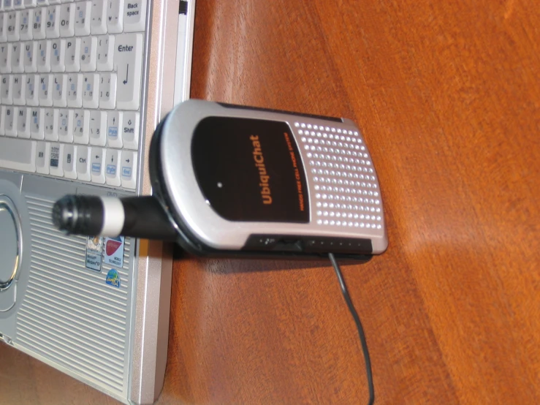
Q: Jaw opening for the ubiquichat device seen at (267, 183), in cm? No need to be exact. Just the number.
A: 6
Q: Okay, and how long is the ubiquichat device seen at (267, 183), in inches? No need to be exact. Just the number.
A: 4
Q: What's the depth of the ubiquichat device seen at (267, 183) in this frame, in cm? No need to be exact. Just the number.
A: 38
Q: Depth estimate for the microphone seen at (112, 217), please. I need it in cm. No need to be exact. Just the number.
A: 36
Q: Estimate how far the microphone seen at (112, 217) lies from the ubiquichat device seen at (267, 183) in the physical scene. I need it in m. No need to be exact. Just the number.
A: 0.07
